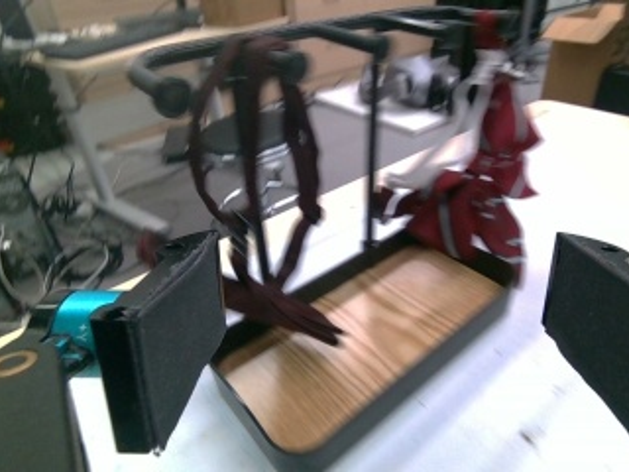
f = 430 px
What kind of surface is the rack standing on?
A white tabletop
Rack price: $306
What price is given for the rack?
The rack's price is given as $306.
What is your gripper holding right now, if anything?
Nothing, it's open and empty
Give the 3D distance separating the tray at x=388, y=325 and the spot at pixel x=113, y=152. I need it in cm. Digits only.
234.8
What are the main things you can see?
A black rack with a wooden base, dark red fabric items, a teal object, a cardboard box and desks
